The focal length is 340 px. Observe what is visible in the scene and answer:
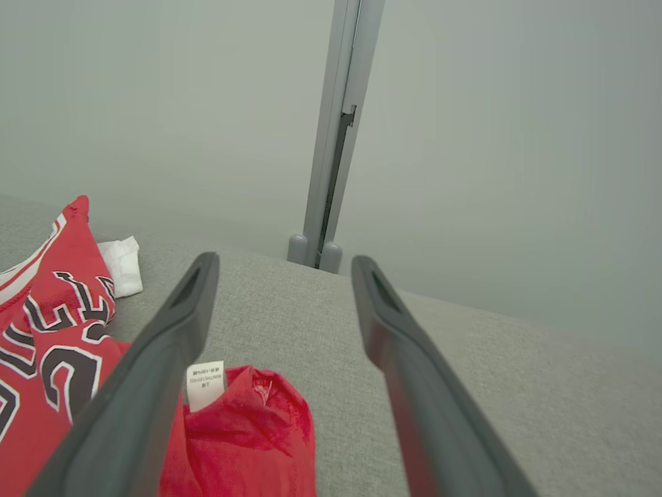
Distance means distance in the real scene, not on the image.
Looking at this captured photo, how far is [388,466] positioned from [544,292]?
53.3cm

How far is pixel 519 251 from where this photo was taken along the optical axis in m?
0.599

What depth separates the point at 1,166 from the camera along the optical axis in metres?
0.734

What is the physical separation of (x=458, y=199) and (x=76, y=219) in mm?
535

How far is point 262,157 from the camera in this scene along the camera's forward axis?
1.979 feet

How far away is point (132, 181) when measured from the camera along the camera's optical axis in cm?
68.1

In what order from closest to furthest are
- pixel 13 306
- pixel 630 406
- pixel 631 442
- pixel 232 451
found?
pixel 232 451 < pixel 13 306 < pixel 631 442 < pixel 630 406

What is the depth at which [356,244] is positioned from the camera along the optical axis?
0.657 m

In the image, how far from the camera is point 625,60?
17.60 inches

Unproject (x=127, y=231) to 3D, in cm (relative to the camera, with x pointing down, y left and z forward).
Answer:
(-2.1, 25.6, 39.4)

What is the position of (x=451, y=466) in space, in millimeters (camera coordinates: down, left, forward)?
(37, -20, 59)

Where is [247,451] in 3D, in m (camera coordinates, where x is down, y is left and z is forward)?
(0.111, 0.046, 0.180)

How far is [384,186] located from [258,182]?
23.2 centimetres

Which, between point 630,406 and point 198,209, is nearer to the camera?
point 630,406

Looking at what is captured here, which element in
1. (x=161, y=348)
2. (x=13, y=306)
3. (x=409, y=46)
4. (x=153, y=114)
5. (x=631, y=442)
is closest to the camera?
(x=161, y=348)

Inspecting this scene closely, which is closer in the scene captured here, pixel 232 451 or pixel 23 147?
pixel 232 451

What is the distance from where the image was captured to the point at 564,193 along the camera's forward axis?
54.1 centimetres

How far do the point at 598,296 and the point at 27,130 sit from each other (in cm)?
118.7

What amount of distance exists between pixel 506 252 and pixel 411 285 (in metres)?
0.170

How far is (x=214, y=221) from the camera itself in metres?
0.690

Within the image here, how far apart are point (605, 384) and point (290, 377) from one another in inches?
11.20

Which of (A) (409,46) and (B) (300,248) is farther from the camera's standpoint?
(B) (300,248)

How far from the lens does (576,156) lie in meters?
0.512
